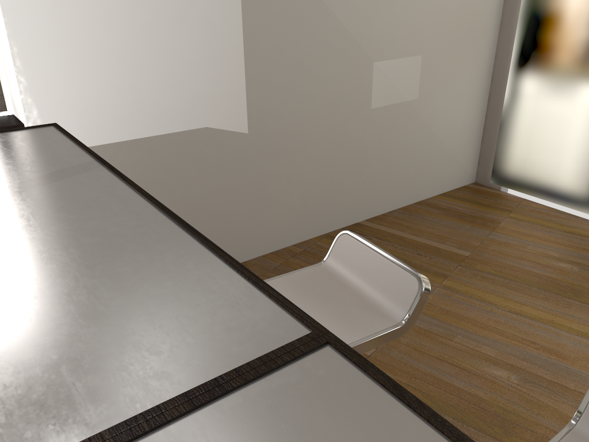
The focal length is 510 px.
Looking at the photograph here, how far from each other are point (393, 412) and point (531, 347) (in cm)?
215

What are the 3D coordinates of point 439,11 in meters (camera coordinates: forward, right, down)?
(3.48, 0.99, -1.43)

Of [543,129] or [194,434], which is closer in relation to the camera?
[194,434]

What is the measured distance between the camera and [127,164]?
2518 millimetres

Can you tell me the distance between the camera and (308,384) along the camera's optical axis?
623mm

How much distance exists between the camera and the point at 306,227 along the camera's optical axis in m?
3.41

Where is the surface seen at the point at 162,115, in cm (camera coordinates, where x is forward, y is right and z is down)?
(254, -66, -53)

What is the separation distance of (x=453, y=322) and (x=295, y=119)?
4.77 ft

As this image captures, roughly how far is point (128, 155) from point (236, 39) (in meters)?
0.82

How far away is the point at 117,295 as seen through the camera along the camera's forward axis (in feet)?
2.62

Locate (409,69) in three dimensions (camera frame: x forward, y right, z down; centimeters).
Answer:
(350, 79, -104)

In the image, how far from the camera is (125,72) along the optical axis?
7.75ft

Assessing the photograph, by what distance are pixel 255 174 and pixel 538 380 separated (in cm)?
180

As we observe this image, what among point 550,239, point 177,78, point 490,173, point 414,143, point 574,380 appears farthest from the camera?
point 490,173

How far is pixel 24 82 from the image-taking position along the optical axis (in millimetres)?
2131

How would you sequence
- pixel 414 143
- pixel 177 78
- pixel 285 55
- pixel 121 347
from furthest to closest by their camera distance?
pixel 414 143, pixel 285 55, pixel 177 78, pixel 121 347

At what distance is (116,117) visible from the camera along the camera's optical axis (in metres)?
2.41

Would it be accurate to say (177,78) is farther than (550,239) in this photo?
No

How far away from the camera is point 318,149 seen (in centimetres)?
325

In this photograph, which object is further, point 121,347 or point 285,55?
point 285,55

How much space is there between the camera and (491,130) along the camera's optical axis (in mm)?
4225

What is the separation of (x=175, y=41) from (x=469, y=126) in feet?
8.60

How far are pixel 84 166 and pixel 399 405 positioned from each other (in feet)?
3.58
